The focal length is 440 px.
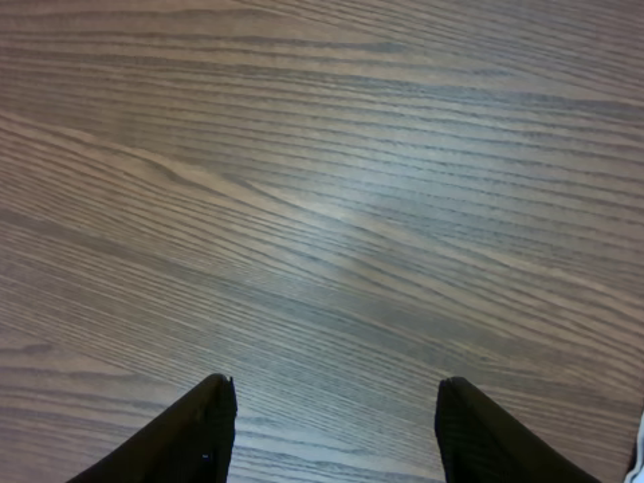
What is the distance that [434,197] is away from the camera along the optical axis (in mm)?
300

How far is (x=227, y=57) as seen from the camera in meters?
0.31

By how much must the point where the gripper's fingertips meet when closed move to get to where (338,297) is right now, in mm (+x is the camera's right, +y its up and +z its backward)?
(10, -5, -216)

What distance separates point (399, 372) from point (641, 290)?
0.17 m

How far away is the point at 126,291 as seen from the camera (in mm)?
331

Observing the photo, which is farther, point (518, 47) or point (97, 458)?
point (97, 458)

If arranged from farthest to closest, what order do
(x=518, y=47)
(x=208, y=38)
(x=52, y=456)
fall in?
(x=52, y=456) > (x=208, y=38) > (x=518, y=47)

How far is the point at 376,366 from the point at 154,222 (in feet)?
0.64

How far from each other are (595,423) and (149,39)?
41.8cm

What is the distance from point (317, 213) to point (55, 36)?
239 mm

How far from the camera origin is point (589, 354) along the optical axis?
29.1cm

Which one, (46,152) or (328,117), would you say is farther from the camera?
(46,152)

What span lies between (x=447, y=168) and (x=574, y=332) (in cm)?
14.2

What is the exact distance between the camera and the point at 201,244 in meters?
0.32

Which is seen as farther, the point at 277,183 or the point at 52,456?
the point at 52,456

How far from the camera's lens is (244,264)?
0.32 m

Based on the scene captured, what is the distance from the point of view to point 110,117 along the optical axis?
0.33m

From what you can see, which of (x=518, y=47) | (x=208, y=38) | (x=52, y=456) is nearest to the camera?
(x=518, y=47)

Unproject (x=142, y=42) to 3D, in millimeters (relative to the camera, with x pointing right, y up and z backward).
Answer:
(-132, 147, -321)

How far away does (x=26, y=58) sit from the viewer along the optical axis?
1.093 feet

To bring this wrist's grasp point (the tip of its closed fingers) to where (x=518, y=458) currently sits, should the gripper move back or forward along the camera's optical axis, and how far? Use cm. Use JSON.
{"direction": "back", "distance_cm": 3.6}

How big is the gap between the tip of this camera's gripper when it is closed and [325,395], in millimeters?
234

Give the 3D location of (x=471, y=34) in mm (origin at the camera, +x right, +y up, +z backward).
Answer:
(102, 142, -292)

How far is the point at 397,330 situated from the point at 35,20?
355 millimetres

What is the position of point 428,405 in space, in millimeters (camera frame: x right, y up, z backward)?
(76, -117, -307)

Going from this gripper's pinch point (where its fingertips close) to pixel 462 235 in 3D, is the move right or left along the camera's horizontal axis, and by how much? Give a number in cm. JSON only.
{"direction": "right", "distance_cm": 9.5}

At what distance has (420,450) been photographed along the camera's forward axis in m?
0.31
